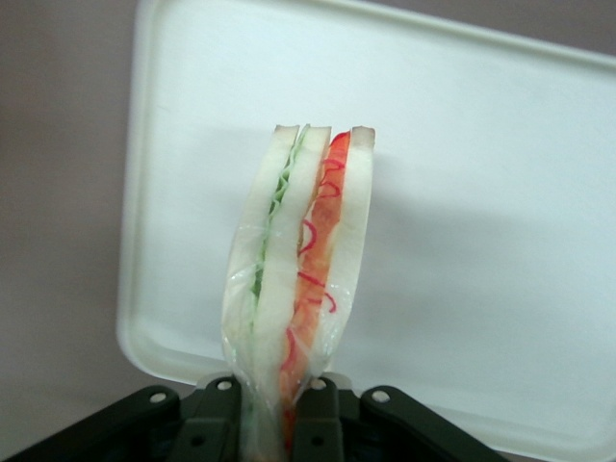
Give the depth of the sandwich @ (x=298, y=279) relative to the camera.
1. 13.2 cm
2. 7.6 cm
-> 1. 13.2 cm
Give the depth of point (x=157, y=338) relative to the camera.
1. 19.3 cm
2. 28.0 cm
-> 2. 28.0 cm
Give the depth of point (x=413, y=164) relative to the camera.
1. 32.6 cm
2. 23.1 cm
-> 2. 23.1 cm
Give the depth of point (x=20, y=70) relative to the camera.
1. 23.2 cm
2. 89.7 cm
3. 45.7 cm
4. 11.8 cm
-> 1. 23.2 cm
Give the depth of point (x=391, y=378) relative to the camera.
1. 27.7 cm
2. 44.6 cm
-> 1. 27.7 cm
